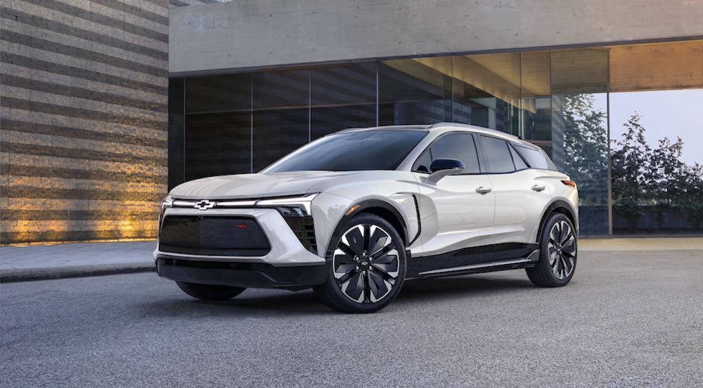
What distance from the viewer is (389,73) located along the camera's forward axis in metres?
19.1

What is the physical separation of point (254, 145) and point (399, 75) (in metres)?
4.15

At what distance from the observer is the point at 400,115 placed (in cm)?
1898

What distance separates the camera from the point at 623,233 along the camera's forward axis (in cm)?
2131

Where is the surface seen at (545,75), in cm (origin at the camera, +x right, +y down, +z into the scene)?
(460, -280, 1902)

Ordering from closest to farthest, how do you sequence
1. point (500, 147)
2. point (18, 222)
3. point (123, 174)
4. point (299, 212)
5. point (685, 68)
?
point (299, 212)
point (500, 147)
point (18, 222)
point (123, 174)
point (685, 68)

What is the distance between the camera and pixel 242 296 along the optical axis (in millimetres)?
7613

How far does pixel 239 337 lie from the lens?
5.14 m

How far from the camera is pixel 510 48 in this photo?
1820 centimetres

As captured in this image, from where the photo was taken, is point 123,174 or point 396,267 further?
point 123,174

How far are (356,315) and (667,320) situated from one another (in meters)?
2.29

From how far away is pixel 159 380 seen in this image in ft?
12.9

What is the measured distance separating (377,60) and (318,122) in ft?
6.78

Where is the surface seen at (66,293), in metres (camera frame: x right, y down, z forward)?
(-2.79, 0.98, 7.83)

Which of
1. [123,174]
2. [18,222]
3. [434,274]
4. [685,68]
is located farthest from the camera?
[685,68]

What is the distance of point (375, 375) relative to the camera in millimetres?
4016

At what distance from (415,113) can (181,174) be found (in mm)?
6644

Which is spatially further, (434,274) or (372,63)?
(372,63)

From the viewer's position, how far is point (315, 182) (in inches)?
239

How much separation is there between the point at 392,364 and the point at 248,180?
2.48 metres

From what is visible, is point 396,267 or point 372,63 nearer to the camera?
point 396,267

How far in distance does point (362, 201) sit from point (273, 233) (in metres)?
0.80

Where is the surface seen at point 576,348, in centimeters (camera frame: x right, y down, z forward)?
(134, 92, 477)
